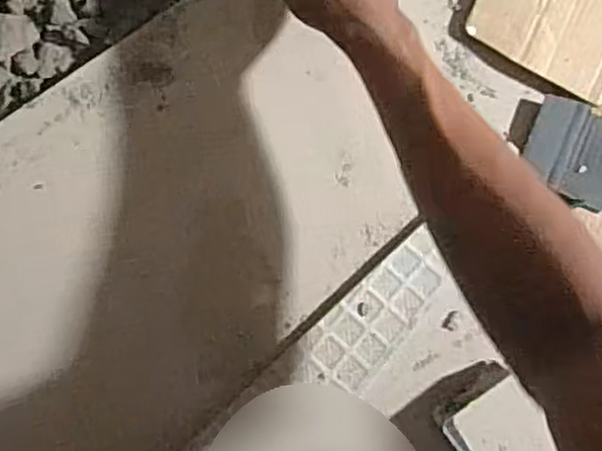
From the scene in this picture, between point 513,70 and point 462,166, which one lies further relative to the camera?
point 513,70

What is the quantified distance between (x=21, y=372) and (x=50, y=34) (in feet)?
0.891

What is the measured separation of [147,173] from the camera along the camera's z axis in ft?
1.766

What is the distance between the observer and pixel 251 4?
0.547 m

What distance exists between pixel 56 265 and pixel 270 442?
220 mm

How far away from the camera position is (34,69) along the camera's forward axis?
0.536 m

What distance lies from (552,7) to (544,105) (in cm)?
8.6

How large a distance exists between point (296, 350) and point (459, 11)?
0.322 metres

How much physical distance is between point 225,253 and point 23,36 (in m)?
0.242

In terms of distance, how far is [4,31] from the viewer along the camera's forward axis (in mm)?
521

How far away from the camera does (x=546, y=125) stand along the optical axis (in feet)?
1.881

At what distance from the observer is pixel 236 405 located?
1.799 ft

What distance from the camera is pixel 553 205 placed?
0.391 meters

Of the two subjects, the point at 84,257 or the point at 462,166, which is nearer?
the point at 462,166

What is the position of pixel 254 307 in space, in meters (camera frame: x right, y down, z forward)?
(-0.038, 0.065, 0.555)

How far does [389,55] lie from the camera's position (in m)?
0.429

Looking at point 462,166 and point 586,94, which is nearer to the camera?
point 462,166

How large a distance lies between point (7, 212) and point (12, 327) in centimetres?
9.0

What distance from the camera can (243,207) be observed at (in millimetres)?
555

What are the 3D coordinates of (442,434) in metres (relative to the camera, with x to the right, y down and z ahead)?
(0.113, 0.164, 0.553)

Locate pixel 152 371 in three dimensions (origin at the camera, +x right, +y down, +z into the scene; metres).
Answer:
(-0.117, 0.113, 0.543)
